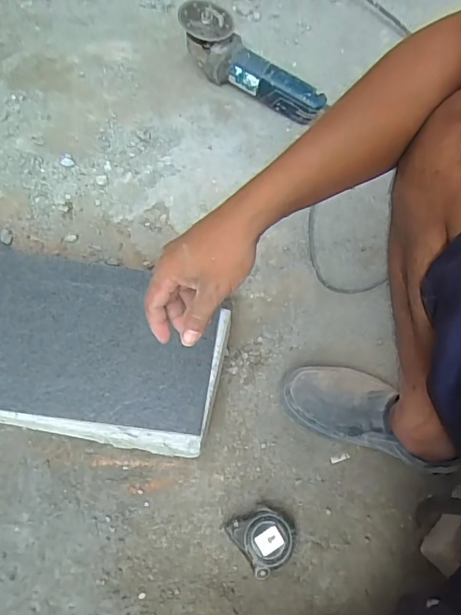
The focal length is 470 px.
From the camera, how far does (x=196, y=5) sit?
856 millimetres

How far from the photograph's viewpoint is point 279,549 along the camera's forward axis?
576 mm

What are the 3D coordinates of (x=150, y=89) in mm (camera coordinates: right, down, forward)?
(-147, -406, 909)

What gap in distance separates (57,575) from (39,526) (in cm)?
6.5

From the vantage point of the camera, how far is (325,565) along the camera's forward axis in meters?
0.596

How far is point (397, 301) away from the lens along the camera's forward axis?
0.483 metres

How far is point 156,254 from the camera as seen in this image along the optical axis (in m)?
0.784

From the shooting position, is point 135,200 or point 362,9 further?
point 362,9

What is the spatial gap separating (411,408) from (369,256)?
1.001 ft

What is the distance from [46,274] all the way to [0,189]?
0.241 metres

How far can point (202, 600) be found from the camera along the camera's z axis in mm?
579

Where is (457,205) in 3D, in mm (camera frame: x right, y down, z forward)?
(171, -77, 350)

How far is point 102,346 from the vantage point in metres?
0.633

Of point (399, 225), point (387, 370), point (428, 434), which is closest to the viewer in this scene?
point (399, 225)

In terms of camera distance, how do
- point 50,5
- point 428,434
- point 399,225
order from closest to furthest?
point 399,225 → point 428,434 → point 50,5

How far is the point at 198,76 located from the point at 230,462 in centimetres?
70.2

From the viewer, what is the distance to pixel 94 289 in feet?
2.205

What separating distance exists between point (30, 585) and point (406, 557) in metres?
0.481

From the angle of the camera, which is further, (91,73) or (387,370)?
(91,73)

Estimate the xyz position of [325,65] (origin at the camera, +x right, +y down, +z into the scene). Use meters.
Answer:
(0.191, -0.480, 0.945)

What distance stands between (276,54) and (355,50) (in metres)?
0.158

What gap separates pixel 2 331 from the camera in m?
0.644
